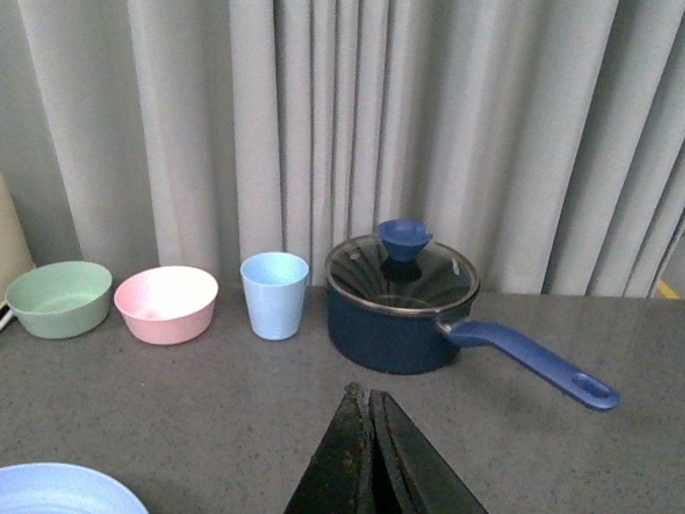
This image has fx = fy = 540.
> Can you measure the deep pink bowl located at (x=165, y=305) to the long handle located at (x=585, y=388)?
Approx. 46.7 cm.
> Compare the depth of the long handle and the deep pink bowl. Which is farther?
The deep pink bowl.
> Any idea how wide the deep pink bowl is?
Approx. 11.4 cm.
